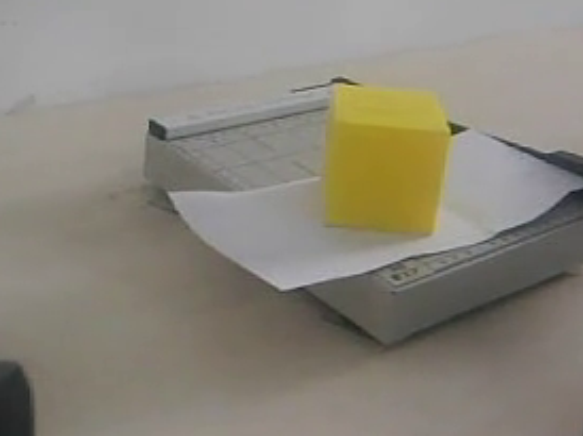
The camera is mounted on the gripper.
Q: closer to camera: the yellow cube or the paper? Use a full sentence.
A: Comparing the yellow cube and the paper, the smaller distance from the camera belongs to the yellow cube.
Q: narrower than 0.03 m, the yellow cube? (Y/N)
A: N
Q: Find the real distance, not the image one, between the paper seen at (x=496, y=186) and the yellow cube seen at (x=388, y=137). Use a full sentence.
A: The distance separating the paper seen at (x=496, y=186) and the yellow cube seen at (x=388, y=137) is roughly 0.119 m.
